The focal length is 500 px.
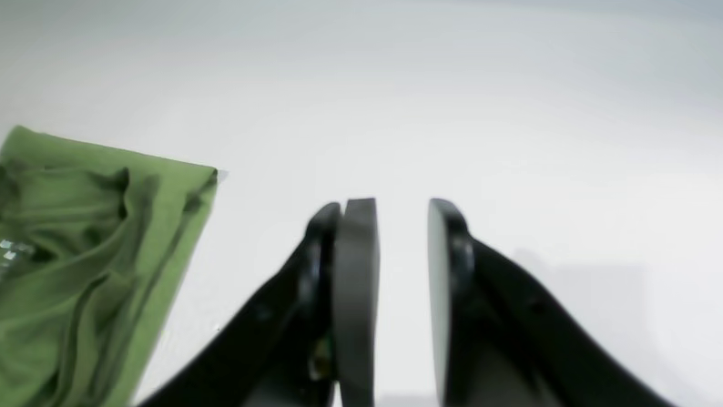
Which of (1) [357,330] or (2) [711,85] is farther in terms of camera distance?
(2) [711,85]

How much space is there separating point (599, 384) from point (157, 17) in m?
0.414

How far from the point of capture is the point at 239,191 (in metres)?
0.312

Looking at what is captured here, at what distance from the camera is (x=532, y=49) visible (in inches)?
12.54

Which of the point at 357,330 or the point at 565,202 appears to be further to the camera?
the point at 565,202

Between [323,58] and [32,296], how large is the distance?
0.752 feet

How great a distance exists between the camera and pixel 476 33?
1.090 ft

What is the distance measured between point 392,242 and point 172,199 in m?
0.137

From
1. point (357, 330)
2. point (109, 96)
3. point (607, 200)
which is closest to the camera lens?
point (357, 330)

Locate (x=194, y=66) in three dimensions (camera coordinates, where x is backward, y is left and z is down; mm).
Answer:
(-367, 115, -94)

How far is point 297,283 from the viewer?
0.282ft

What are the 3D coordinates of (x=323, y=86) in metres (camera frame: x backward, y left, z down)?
(-0.337, 0.024, -0.075)

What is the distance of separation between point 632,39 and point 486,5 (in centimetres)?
9.5

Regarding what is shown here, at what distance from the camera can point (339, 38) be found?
1.159 feet

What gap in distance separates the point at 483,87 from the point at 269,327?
0.268 m

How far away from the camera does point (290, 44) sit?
0.359 metres

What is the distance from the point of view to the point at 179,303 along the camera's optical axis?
0.285 meters

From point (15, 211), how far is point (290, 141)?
179 millimetres

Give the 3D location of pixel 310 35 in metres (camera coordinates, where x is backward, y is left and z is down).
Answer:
(-0.359, 0.034, -0.114)

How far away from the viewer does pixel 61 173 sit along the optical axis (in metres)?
0.337

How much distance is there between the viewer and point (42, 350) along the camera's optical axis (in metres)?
0.282

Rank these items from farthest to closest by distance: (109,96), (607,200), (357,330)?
(109,96) → (607,200) → (357,330)

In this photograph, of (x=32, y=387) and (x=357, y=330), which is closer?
(x=357, y=330)
